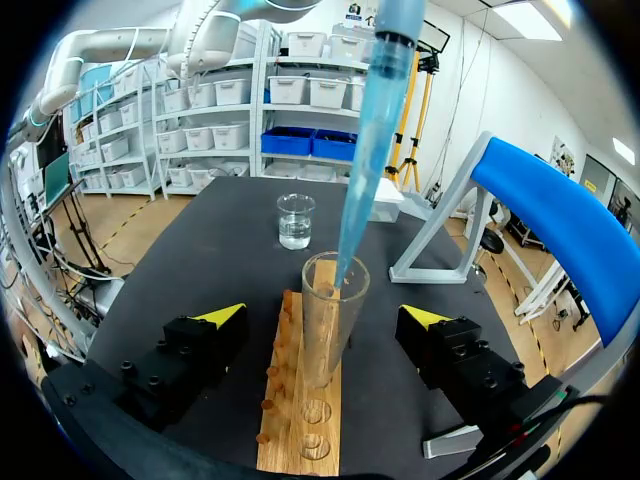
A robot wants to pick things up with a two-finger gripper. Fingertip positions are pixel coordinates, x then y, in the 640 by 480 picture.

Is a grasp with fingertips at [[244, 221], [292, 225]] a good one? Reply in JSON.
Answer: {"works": false, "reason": "finger_hits_object"}

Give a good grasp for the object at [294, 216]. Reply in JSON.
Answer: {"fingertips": [[271, 216], [319, 218]]}

